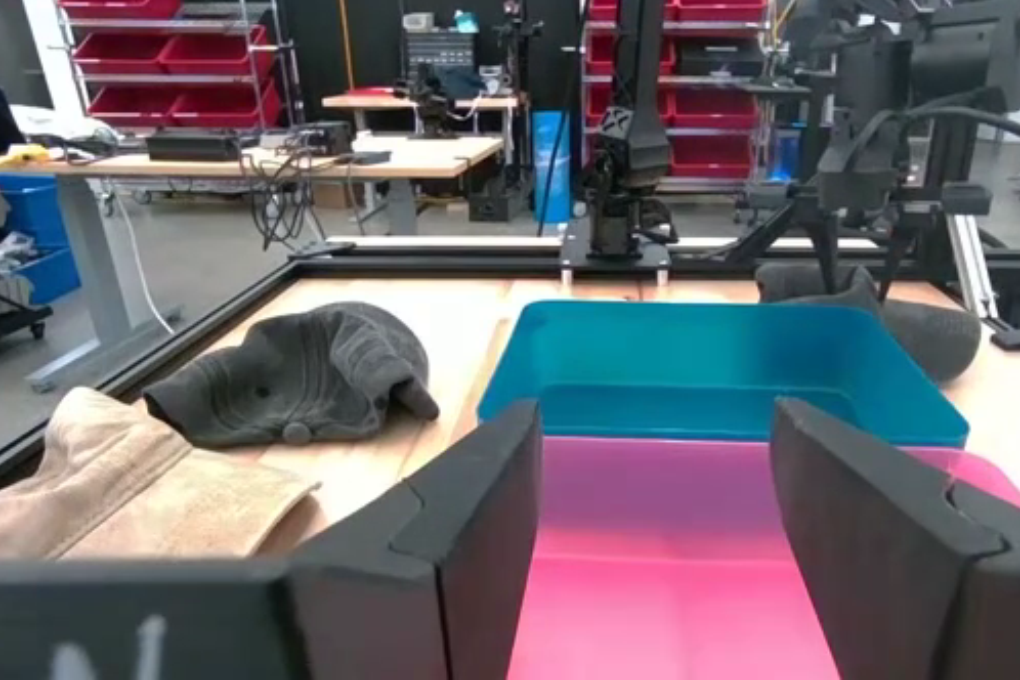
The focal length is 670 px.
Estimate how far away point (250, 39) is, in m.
3.991
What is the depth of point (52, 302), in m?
3.530
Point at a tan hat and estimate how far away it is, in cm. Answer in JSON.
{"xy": [128, 496], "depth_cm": 32.5}
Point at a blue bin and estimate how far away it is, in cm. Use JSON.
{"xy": [646, 371], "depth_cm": 52.1}
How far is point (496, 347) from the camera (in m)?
0.635
